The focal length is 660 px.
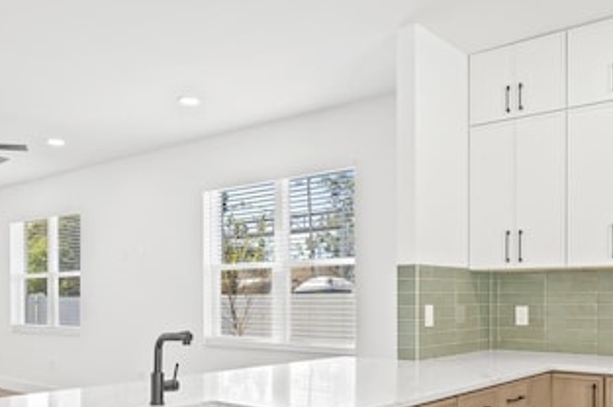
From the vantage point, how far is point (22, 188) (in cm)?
838

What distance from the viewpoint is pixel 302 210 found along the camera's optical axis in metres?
5.37

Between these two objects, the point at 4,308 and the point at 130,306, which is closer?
the point at 130,306

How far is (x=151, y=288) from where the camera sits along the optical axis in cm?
645

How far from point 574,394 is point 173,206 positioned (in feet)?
13.9

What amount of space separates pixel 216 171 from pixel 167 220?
797 millimetres

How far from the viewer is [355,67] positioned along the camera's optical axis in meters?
4.31

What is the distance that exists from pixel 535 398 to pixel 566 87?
1693 millimetres

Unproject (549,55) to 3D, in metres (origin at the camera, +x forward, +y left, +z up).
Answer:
(3.74, -1.34, 0.80)

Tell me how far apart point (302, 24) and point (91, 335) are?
4.80 m

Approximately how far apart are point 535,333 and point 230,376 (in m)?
2.12

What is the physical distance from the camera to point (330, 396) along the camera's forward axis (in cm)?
227

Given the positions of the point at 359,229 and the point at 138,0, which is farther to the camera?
the point at 359,229

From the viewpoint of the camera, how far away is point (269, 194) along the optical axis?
5610mm

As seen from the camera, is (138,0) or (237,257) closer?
(138,0)

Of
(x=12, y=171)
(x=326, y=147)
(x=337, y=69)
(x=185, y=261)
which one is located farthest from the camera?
(x=12, y=171)

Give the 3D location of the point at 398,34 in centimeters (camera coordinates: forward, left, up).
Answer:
(375, -51, 92)

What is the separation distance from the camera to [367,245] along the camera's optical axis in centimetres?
482

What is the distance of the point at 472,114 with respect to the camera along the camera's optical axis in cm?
399

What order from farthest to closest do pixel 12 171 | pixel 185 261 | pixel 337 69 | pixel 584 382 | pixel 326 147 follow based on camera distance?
pixel 12 171 > pixel 185 261 > pixel 326 147 > pixel 337 69 > pixel 584 382

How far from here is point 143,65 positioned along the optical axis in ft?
14.0

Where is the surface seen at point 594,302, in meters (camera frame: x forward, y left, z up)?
(3.74, -1.67, -0.58)

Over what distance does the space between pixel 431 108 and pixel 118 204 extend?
167 inches
